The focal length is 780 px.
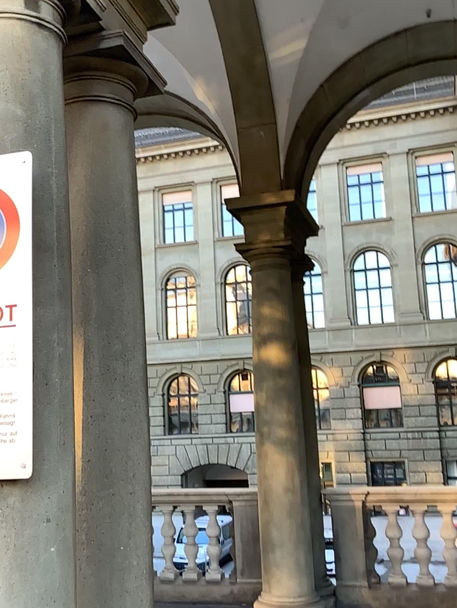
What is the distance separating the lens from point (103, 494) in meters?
2.94

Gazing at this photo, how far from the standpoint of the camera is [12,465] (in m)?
2.27

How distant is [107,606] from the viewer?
290 centimetres

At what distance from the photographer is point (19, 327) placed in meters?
2.36

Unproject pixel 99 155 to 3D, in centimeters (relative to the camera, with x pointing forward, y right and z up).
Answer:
(315, -53, 61)

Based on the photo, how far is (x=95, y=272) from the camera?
10.1ft

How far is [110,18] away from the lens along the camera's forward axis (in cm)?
302

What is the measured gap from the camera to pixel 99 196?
3131 mm

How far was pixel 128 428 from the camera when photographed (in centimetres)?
302

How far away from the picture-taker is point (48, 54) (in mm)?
2608
